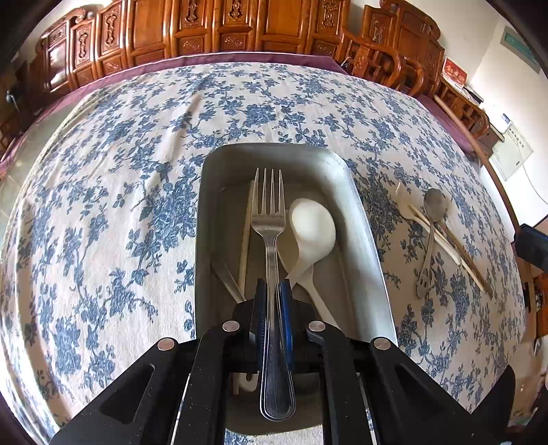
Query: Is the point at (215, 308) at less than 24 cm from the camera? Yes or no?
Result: yes
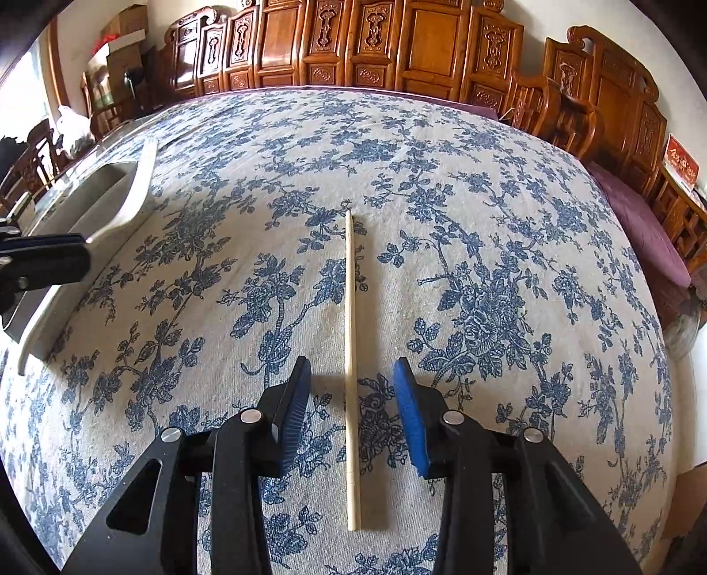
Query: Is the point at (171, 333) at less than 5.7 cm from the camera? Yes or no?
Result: no
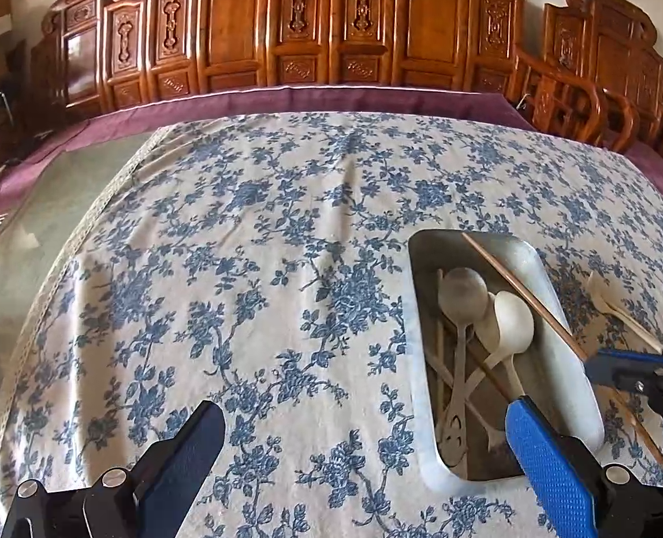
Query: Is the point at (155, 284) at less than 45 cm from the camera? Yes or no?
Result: yes
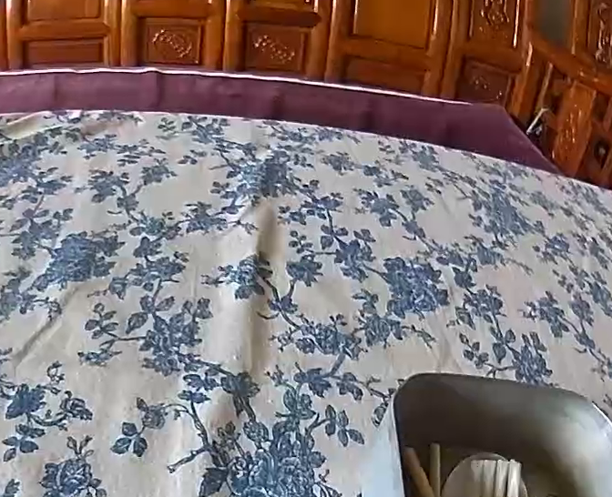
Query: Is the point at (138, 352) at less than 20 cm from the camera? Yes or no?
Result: no
